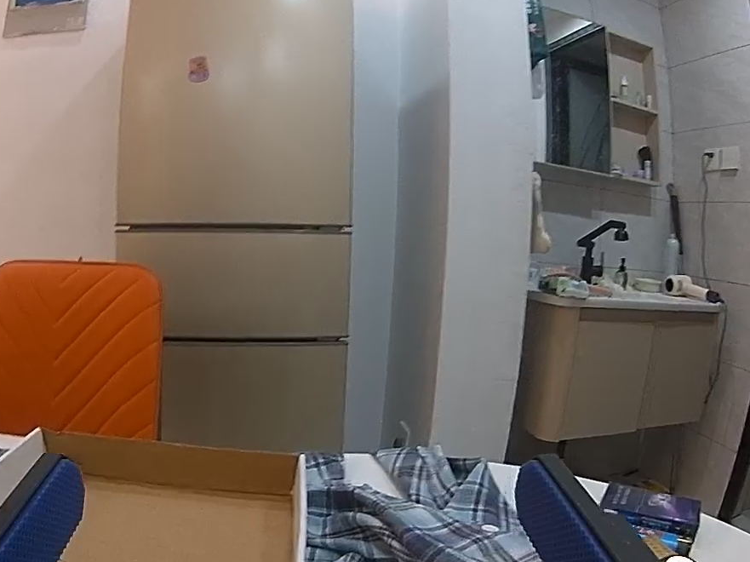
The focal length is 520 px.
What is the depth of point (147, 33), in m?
1.020
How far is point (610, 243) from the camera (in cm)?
167.4
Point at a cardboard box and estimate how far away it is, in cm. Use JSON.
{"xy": [194, 536], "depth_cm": 35.4}
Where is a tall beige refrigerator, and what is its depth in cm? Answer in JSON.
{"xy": [237, 101], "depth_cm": 106.2}
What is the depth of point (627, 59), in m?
1.593
